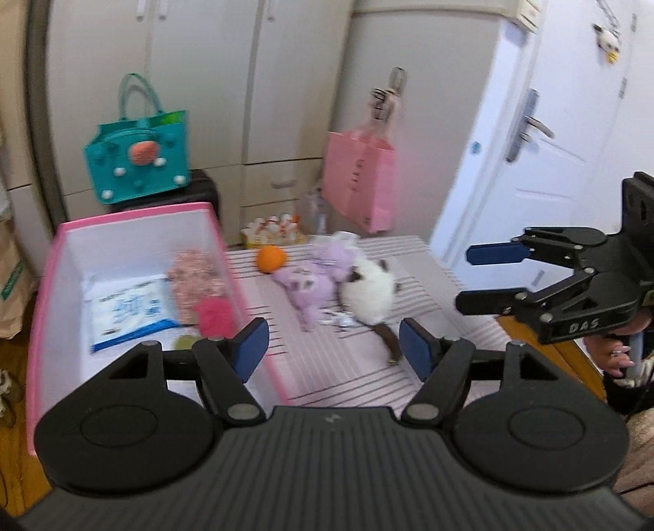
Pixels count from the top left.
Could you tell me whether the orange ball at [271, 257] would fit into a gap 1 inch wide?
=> no
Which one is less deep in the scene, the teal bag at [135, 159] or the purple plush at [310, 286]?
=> purple plush
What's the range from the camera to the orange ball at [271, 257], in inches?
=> 17.0
